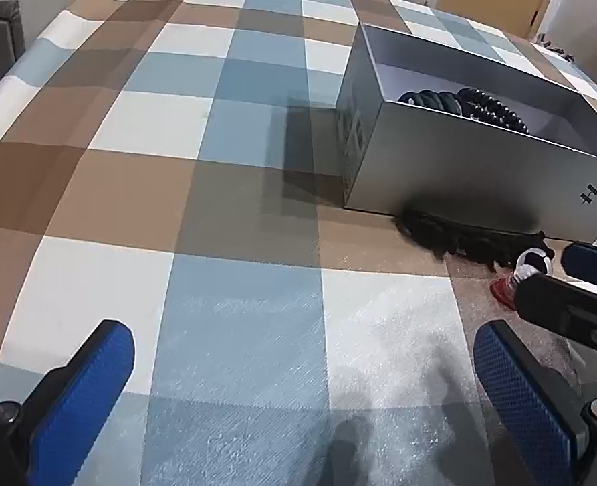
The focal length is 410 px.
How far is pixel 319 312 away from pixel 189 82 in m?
0.184

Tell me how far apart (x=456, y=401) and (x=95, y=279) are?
152 millimetres

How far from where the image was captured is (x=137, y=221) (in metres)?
0.176

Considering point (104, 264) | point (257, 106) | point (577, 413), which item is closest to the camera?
point (577, 413)

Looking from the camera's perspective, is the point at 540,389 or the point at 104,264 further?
the point at 104,264

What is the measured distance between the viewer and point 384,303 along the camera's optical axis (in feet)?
0.567

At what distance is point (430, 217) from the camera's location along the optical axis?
0.197m

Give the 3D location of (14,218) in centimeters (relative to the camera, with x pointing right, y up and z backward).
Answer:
(-13.4, 0.9, -16.1)

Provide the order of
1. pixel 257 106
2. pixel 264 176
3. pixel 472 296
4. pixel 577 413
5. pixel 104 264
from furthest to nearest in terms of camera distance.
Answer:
pixel 257 106 > pixel 264 176 > pixel 472 296 > pixel 104 264 > pixel 577 413

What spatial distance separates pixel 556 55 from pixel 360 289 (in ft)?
2.038

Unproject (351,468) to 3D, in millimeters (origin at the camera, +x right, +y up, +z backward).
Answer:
(18, -78, -126)

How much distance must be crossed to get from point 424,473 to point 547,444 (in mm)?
75

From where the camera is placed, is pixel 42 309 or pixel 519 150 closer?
pixel 42 309

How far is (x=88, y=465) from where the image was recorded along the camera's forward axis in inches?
4.26

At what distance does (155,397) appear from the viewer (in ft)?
0.425

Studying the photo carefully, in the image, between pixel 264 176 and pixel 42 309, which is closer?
pixel 42 309

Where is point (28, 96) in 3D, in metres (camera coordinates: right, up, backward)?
(-0.183, 0.094, -0.220)

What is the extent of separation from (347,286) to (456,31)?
1.465 feet

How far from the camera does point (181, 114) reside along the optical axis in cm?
23.2

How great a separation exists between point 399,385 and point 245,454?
0.063 m

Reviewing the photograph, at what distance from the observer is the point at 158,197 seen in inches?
7.37

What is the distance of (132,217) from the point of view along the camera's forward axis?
0.579 ft

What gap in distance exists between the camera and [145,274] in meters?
0.160
